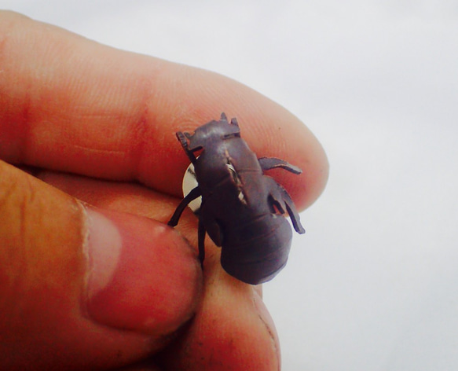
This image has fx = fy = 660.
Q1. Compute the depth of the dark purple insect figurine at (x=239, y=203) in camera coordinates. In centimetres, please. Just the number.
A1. 8.6

